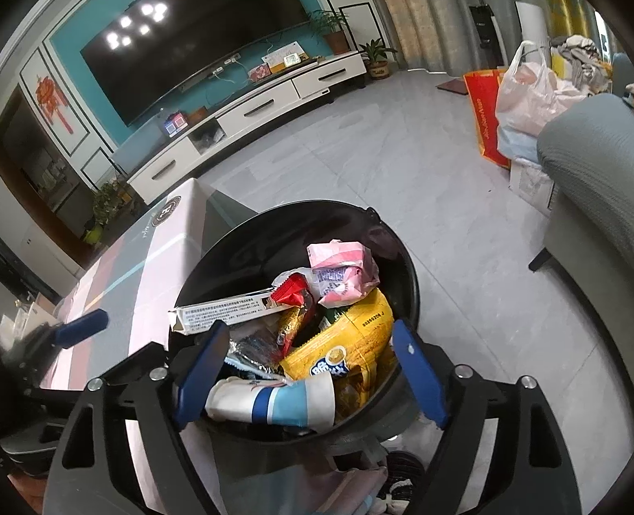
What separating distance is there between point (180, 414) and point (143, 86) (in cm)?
220.0

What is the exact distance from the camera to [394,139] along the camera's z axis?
106.3 centimetres

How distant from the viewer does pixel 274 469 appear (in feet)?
0.652

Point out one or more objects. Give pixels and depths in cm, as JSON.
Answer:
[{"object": "crumpled pink wrapper", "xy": [341, 272], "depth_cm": 22.1}, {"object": "round black plastic bin", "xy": [406, 276], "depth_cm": 16.7}, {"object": "yellow crinkled snack bag", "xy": [349, 341], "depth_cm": 20.3}, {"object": "long white cardboard box", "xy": [227, 311], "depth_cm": 21.4}]

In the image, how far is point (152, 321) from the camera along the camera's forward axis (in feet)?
0.806

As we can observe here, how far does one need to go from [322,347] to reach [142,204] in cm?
204.8

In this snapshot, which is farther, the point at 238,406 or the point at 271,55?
the point at 271,55

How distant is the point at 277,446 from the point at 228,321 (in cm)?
12.2

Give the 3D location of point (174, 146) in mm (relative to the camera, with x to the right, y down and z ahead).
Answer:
(-1025, -796, 1465)

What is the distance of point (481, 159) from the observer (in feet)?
2.557

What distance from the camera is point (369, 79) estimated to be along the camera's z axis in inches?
70.07

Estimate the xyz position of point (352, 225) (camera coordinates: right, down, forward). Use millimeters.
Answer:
(33, -29, 227)

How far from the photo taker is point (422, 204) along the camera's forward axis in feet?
2.490

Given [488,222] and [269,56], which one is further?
[269,56]

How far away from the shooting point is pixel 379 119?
124.6 cm

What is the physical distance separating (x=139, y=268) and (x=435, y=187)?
34.53 inches

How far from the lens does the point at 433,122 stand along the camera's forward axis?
104.9 centimetres

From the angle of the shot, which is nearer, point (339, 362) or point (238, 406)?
point (238, 406)
